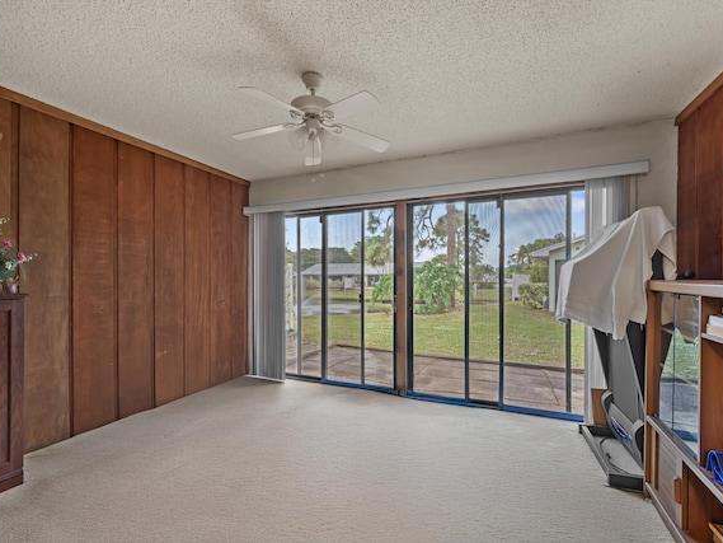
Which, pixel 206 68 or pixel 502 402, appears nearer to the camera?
pixel 206 68

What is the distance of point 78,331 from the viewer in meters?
3.08

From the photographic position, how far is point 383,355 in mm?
4348

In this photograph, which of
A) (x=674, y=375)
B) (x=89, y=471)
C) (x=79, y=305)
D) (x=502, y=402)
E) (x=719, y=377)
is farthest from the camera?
(x=502, y=402)

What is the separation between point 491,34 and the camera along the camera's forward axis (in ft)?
6.41

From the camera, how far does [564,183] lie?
10.9ft

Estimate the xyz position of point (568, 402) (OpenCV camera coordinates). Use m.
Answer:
(1.94, 1.22, 3.44)

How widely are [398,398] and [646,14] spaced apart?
141 inches

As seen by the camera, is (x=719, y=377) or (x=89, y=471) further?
(x=89, y=471)

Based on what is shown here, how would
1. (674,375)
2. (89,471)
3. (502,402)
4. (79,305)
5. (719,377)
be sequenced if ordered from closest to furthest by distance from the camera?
(719,377)
(674,375)
(89,471)
(79,305)
(502,402)

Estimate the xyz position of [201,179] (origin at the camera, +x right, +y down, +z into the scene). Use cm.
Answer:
(-181, -104, 424)

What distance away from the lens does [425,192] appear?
3.85 m

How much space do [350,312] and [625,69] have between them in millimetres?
3354

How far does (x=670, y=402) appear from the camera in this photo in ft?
6.68

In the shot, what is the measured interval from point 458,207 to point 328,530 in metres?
3.04

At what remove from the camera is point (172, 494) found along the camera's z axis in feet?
7.42

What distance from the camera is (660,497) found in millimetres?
2044

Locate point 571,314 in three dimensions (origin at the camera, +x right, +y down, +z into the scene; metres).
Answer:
(1.39, 0.29, 2.44)

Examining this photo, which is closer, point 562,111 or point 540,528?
point 540,528

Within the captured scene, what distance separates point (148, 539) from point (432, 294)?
9.94ft

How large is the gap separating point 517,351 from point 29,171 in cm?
433

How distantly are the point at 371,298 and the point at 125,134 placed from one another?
2899 millimetres

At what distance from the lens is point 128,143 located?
11.2 feet
